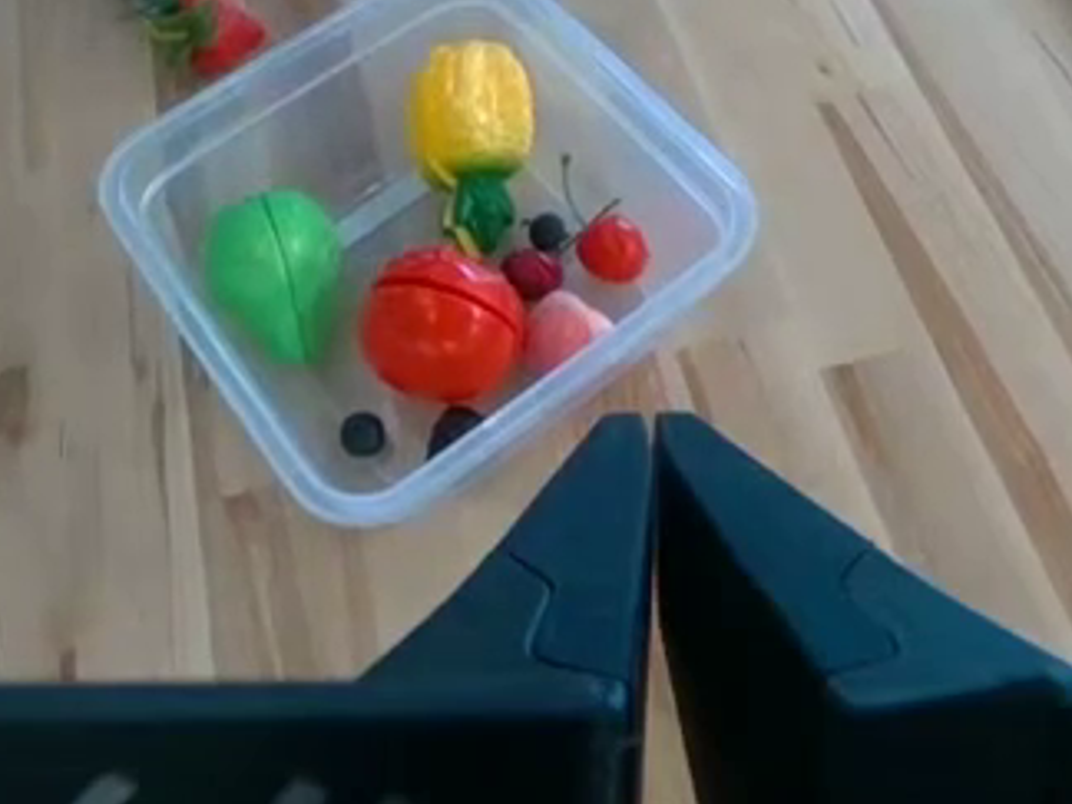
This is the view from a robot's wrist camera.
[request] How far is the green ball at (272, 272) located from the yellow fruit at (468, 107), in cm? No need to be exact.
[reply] 9 centimetres
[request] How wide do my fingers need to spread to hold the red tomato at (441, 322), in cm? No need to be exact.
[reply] 5 centimetres
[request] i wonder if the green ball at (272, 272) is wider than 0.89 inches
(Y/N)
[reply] Y
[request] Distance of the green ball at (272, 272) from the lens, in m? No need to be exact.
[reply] 0.37 metres
